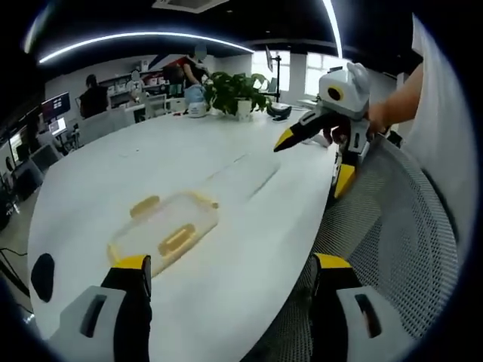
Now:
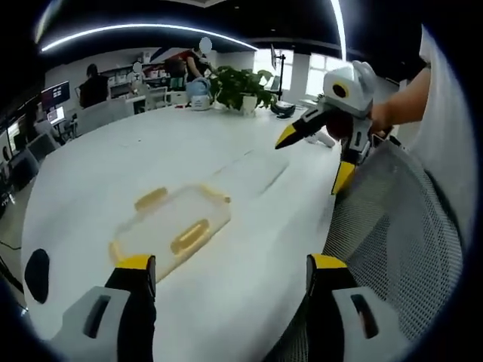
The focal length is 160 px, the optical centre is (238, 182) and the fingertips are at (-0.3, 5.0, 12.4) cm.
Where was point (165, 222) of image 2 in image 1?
[157, 227]
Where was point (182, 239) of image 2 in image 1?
[168, 242]
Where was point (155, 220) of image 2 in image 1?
[148, 225]
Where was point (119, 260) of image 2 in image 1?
[116, 261]
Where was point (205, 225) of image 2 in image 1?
[191, 229]
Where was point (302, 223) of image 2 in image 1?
[295, 225]
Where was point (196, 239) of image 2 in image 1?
[183, 242]
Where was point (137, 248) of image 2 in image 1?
[133, 250]
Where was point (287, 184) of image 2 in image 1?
[278, 187]
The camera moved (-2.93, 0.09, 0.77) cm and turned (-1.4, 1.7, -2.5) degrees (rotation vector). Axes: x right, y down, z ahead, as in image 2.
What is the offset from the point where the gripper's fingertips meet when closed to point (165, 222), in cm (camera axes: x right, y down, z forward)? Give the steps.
Match in image 1: (157, 227)
Lens distortion: too large to triangulate
Depth: about 21.7 cm
Right of the camera: about -10.9 cm
Down from the camera: about 6.0 cm
Offset = (right, down, depth) - fingertips = (-10.9, 6.0, 21.7) - (-0.3, 5.0, 12.4) = (-10.6, 1.0, 9.3) cm
Would closing now pinch that exact spot? no
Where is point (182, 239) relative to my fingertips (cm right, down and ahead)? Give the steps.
Match in image 1: (168, 242)
Lens distortion: too large to triangulate
Depth: about 16.6 cm
Right of the camera: about -6.4 cm
Down from the camera: about 6.5 cm
Offset = (right, down, depth) - fingertips = (-6.4, 6.5, 16.6) - (-0.3, 5.0, 12.4) = (-6.1, 1.5, 4.2) cm
Would closing now pinch that exact spot? no
